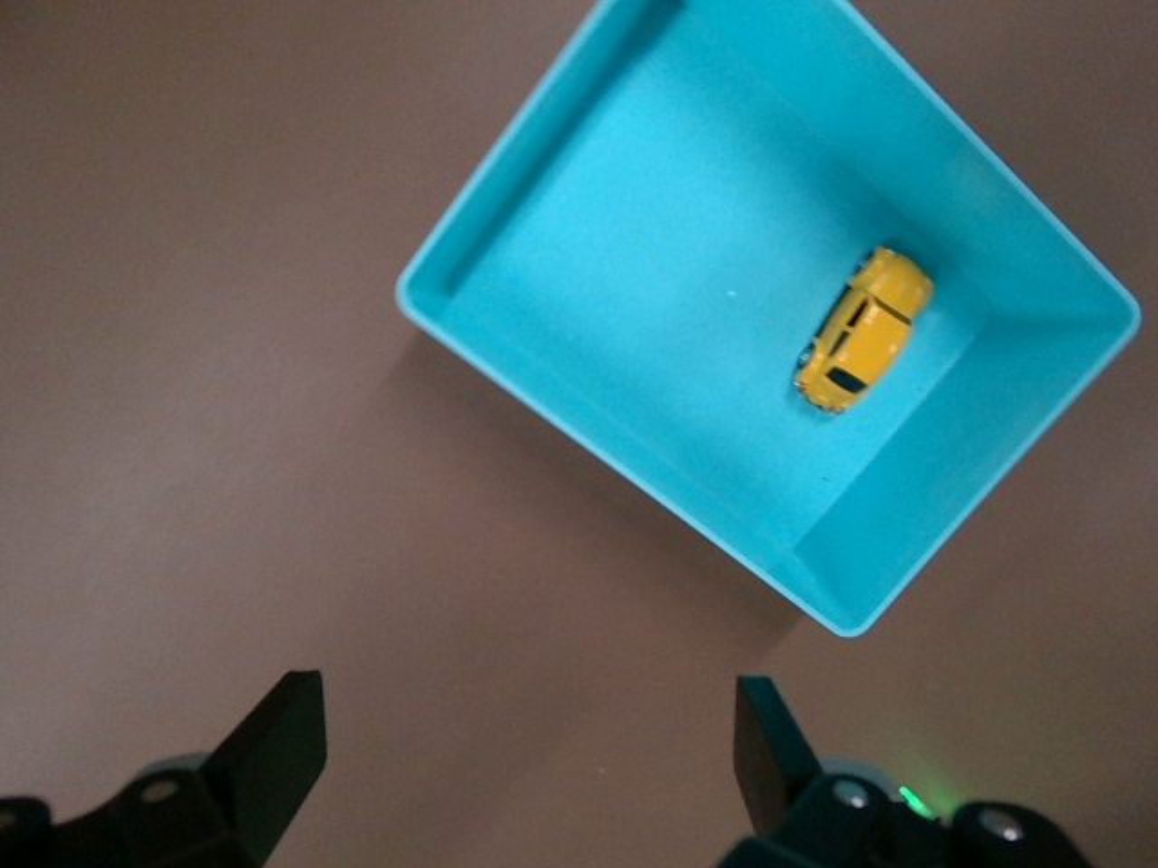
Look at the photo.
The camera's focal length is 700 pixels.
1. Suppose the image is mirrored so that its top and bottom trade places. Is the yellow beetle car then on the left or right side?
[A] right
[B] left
[A]
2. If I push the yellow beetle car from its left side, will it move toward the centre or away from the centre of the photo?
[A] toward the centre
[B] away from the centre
[B]
